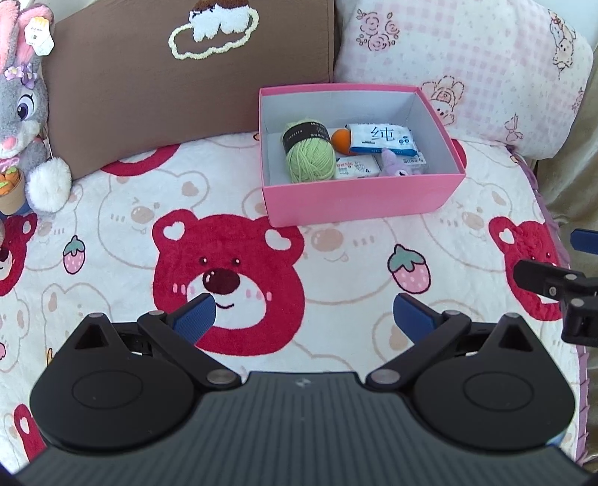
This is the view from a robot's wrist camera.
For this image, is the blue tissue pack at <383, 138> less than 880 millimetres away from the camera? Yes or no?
Yes.
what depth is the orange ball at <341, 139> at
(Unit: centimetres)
Close to 45.8 centimetres.
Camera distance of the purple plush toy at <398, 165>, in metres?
0.413 metres.
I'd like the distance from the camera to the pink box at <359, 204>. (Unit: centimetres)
Approximately 38.5 centimetres.
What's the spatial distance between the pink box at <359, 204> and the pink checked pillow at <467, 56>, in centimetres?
Around 35.8 centimetres.
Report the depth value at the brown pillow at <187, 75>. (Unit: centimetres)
38.3 centimetres, roughly.
